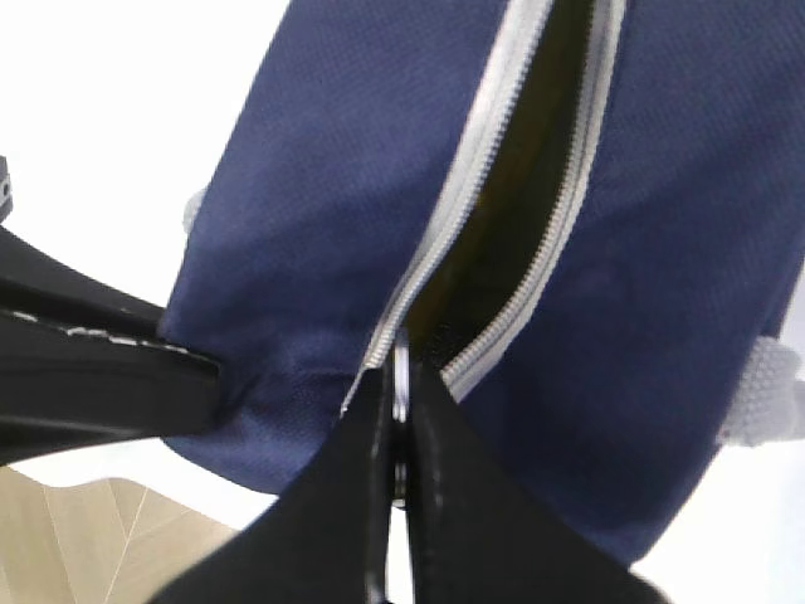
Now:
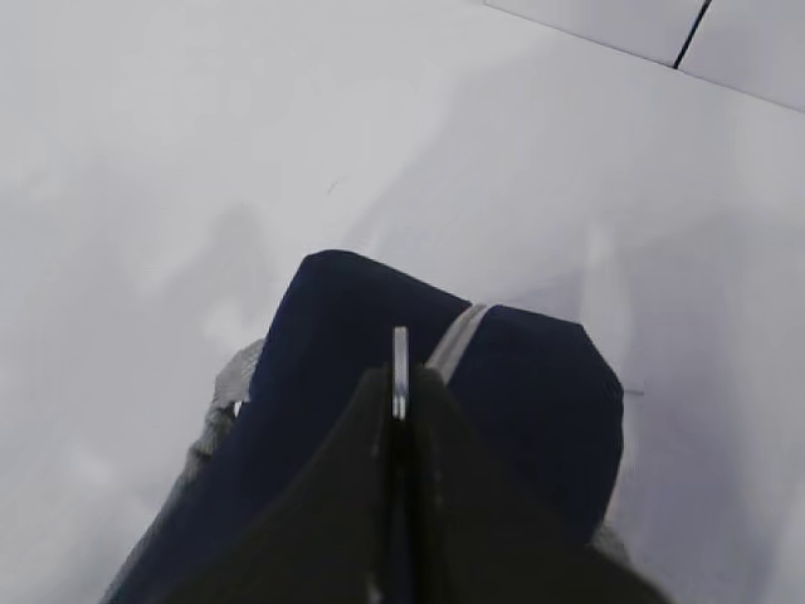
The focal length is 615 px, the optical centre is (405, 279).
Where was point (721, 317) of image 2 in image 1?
out of view
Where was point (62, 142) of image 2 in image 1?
out of view
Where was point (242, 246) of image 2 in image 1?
out of view
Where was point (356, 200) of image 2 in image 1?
out of view
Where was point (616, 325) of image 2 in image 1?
out of view
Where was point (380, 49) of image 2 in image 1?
out of view
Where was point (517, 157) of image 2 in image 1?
out of view
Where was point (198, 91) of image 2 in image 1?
out of view
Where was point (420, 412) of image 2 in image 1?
on the gripper
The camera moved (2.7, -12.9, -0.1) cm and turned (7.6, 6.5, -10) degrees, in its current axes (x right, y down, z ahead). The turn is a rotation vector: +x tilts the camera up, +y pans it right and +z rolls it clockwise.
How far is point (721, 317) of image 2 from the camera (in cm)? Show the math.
In image 1: out of view, so can't triangulate
Depth: about 38.2 cm
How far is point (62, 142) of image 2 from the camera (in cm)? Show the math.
In image 1: out of view, so can't triangulate
Depth: about 47.0 cm
